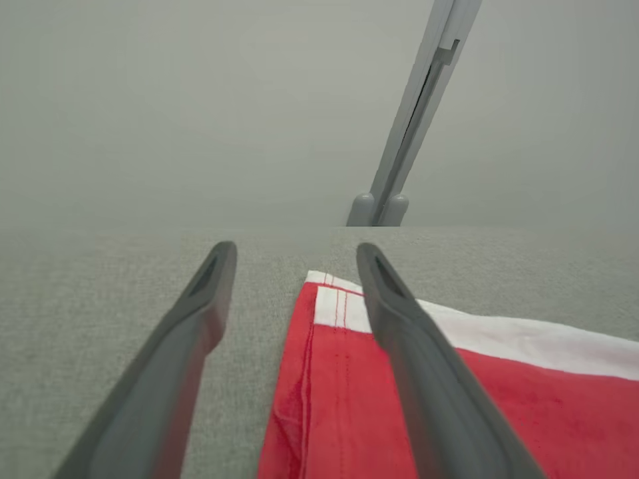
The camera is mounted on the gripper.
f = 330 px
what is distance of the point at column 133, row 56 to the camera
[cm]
around 37.2 cm
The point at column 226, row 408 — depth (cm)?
around 14.8 cm
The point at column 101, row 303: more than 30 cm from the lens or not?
no
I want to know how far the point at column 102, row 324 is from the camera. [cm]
around 17.2 cm
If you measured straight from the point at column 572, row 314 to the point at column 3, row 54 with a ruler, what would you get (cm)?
around 61.9 cm
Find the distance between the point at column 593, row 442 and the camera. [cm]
around 16.8 cm
